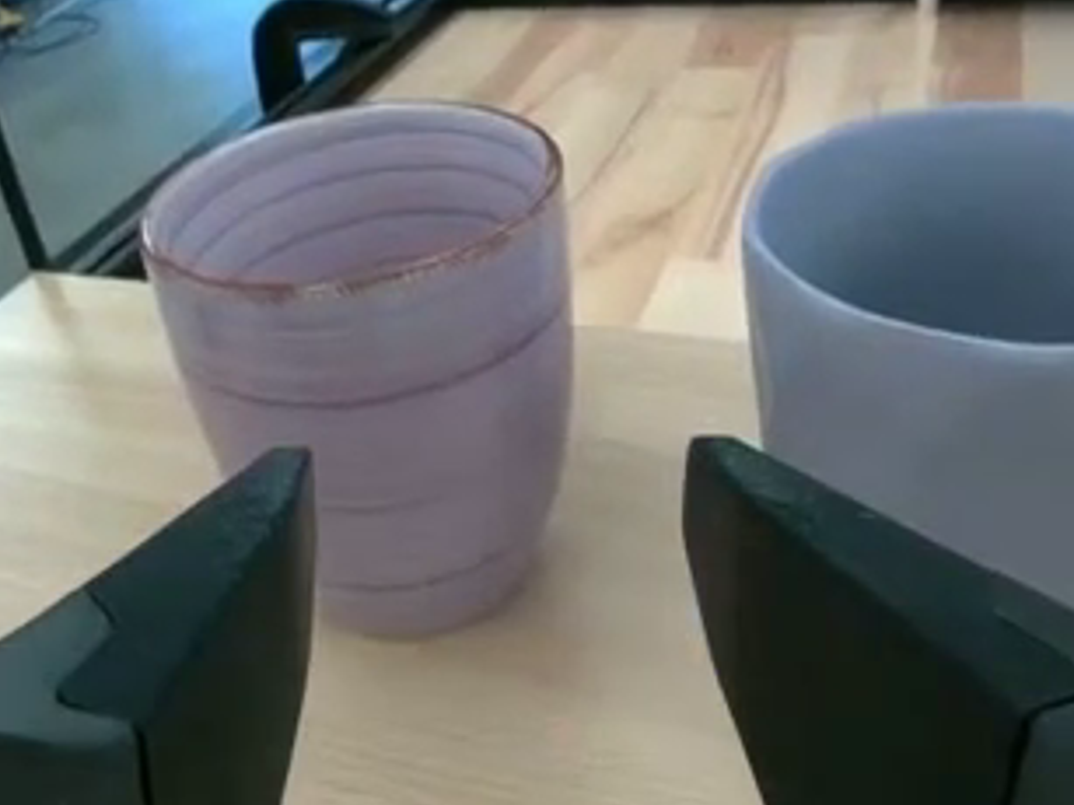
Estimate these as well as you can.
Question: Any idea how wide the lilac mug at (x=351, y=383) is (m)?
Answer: About 0.078 m

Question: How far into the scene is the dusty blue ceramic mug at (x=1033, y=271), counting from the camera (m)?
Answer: About 0.231 m

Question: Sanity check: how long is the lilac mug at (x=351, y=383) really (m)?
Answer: About 0.119 m

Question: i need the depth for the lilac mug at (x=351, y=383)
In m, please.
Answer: About 0.208 m

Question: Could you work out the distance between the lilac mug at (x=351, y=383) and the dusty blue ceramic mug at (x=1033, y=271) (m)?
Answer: About 0.142 m

